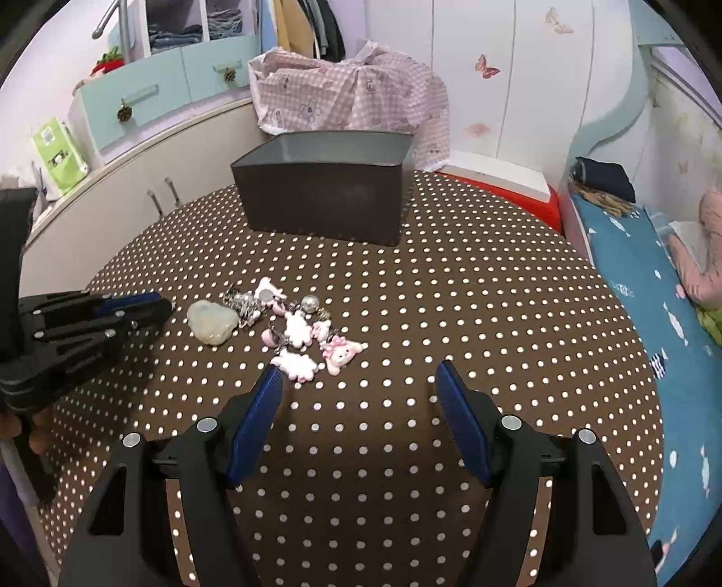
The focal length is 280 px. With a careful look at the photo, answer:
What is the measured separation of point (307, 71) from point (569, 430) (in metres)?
1.023

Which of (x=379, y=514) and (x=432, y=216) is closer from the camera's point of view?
(x=379, y=514)

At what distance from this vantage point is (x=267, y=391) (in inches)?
3.88

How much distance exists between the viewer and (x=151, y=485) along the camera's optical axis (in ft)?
0.161

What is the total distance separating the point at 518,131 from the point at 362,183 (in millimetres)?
1433

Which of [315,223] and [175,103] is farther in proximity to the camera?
[175,103]

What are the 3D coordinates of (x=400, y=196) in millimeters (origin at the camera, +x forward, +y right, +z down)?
(187, 32, -74)

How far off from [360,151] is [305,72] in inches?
31.58

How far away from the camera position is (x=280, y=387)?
0.113 meters

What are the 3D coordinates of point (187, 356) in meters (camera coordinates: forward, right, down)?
(0.159, -0.111, 0.037)

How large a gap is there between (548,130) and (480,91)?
0.399m

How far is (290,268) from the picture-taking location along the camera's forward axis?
208 mm

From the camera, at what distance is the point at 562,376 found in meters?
0.133

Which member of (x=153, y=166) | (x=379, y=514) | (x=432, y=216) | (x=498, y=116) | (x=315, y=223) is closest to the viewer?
(x=379, y=514)

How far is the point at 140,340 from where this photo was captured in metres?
0.169

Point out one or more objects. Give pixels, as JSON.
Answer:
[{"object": "chain", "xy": [300, 331]}]

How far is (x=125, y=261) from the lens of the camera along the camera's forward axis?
0.243m

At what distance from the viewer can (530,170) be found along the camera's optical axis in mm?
1128
